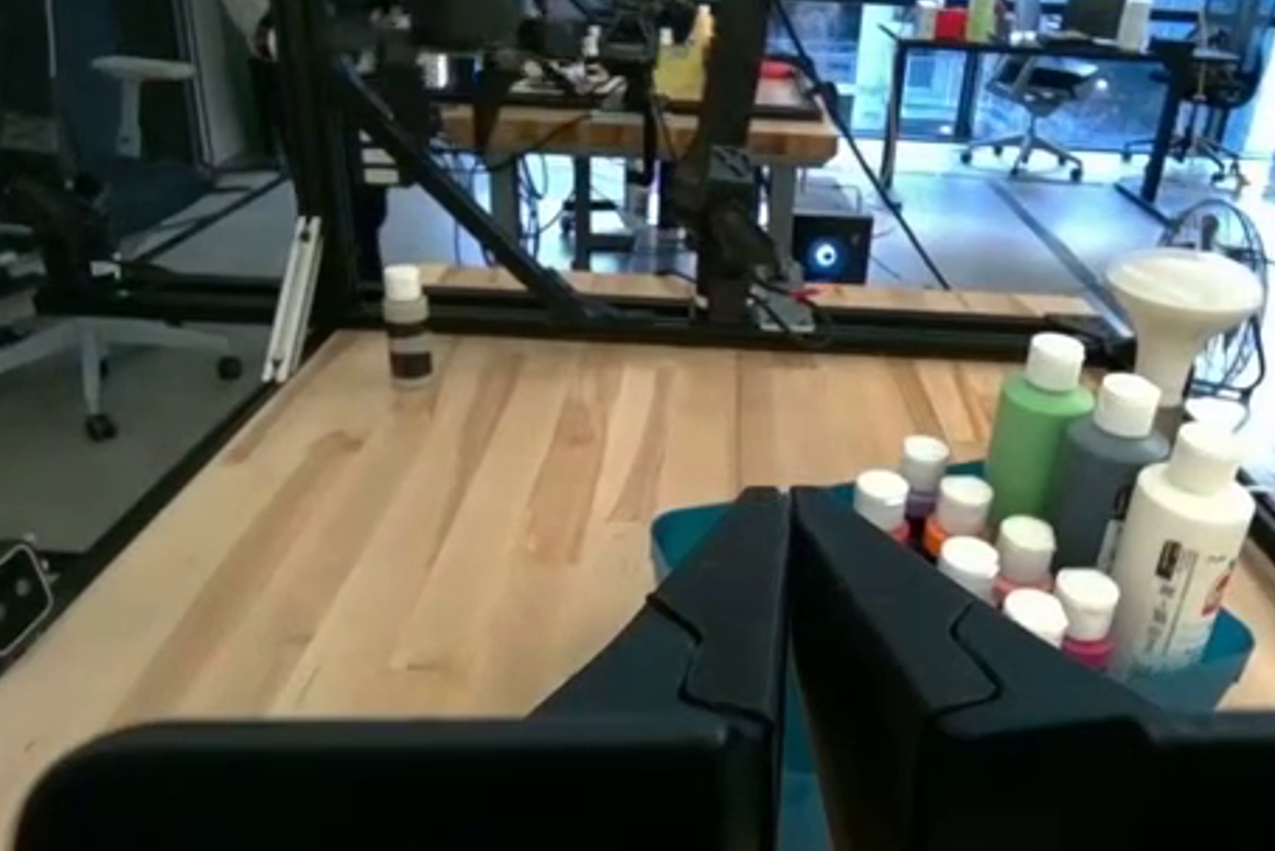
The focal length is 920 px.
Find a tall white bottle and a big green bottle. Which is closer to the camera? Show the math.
Tall white bottle: pixel (1192, 509), depth ≈ 39.3 cm
Big green bottle: pixel (1043, 400), depth ≈ 47.9 cm
Comparison: 39.3 < 47.9
Closer to the camera: tall white bottle
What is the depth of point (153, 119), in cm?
328.0
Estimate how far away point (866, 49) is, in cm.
411.6
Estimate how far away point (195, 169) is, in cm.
343.1
